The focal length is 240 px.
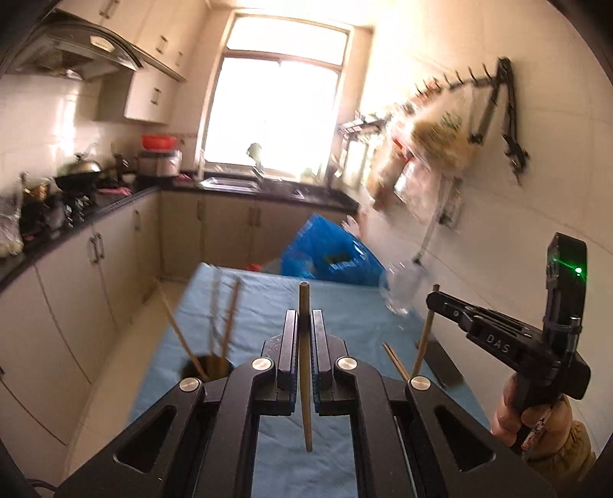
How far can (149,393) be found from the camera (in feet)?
0.913

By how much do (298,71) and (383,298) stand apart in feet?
6.830

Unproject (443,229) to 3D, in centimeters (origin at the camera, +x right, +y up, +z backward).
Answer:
(51.5, 10.0, -76.7)

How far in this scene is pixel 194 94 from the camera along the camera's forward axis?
1.554 metres

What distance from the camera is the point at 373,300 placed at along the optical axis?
726mm

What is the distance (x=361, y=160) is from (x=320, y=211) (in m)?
0.487

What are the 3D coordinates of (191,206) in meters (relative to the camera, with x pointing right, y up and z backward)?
(-0.790, 0.349, -1.479)

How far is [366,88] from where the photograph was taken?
158.2 cm

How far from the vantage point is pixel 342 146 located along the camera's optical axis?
1.774 metres

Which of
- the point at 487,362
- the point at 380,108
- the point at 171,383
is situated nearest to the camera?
the point at 171,383

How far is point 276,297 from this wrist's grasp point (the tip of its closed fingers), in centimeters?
51.7

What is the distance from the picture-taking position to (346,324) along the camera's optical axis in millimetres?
589

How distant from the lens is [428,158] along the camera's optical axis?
0.653 meters

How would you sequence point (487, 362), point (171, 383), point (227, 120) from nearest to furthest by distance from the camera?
point (171, 383) → point (487, 362) → point (227, 120)

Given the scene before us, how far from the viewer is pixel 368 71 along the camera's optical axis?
5.029 ft

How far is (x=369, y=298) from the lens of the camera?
732 millimetres

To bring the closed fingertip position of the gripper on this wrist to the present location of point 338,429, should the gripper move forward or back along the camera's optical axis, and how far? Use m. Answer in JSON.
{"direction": "forward", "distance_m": 0.182}

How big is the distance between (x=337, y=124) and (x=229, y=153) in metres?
1.010

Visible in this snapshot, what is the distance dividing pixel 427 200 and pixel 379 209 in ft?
1.469

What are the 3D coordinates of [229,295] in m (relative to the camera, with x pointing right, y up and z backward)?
(-0.199, -0.102, -0.594)

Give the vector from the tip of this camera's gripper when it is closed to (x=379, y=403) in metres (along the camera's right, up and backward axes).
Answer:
(0.021, -0.007, 0.075)

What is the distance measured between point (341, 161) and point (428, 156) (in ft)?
4.166

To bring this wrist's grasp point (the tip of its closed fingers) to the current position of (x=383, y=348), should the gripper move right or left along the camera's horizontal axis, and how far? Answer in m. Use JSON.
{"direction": "right", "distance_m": 0.194}

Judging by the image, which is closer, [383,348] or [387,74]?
[383,348]

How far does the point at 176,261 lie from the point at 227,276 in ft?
4.068

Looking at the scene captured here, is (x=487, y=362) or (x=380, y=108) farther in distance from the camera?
(x=380, y=108)

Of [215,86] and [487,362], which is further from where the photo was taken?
[215,86]
